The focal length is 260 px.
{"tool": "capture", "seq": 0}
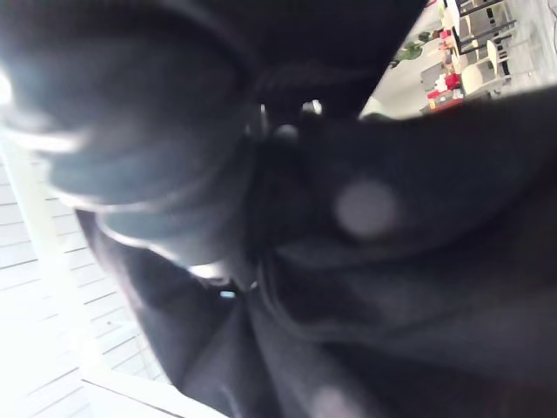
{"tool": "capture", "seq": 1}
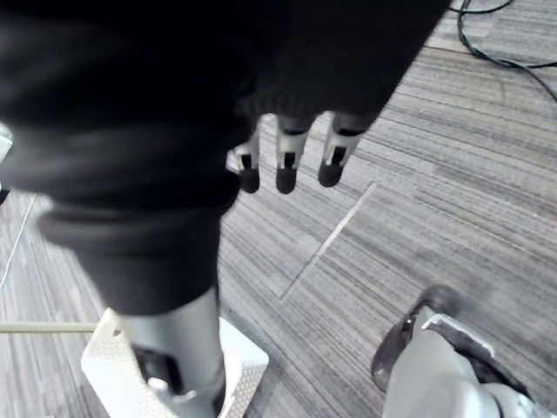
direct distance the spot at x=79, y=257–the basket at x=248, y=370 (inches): 19.9
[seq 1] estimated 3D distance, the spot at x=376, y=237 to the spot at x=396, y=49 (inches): 18.5
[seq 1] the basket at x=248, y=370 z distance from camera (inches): 19.0
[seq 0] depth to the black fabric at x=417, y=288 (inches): 2.3
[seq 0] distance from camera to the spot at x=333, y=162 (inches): 2.5
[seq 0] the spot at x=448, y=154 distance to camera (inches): 2.4
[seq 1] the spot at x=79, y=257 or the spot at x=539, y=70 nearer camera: spot at x=79, y=257
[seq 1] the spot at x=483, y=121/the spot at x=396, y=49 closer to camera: spot at x=396, y=49
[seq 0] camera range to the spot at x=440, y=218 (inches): 2.4
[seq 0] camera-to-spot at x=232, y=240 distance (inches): 2.5
